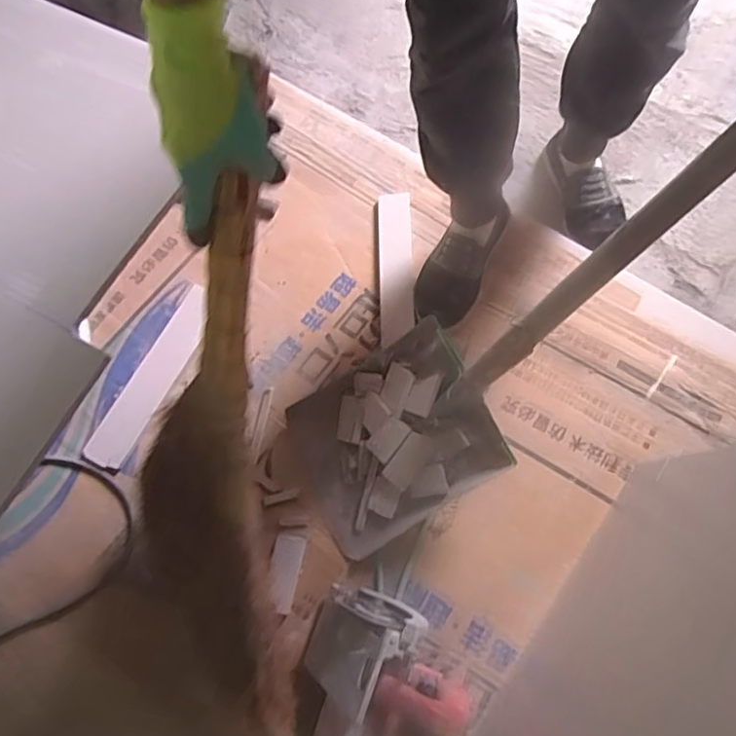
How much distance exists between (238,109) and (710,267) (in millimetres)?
779

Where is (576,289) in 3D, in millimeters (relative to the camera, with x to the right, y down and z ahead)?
(218, -82, 595)

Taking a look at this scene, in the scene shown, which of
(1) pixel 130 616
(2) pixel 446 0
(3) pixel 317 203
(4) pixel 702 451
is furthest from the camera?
(3) pixel 317 203

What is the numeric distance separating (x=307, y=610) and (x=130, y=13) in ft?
3.626

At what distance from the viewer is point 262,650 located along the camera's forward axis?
2.188 feet

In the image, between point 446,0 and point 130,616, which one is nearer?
point 446,0

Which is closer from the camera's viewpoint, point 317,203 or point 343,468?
point 343,468

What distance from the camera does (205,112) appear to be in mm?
412

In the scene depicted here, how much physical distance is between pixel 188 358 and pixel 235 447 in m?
0.323

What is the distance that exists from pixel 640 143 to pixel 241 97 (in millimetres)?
788

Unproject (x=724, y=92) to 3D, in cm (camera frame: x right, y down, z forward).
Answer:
(61.9, -47.9, 95.4)

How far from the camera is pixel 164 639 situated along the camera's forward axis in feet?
2.650

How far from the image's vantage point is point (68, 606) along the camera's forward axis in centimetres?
84.8

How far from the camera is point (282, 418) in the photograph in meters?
0.873

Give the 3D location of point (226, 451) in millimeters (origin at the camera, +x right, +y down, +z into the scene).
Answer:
(-144, 84, 636)

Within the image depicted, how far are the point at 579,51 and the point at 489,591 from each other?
2.288 ft

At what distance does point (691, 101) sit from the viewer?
95.8 centimetres

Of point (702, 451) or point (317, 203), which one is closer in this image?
point (702, 451)

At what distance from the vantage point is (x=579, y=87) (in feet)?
2.459

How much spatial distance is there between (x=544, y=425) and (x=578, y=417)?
4.9cm

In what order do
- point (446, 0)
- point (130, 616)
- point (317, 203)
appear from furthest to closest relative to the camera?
point (317, 203) → point (130, 616) → point (446, 0)

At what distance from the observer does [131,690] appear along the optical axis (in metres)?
0.789

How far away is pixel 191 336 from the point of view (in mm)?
921
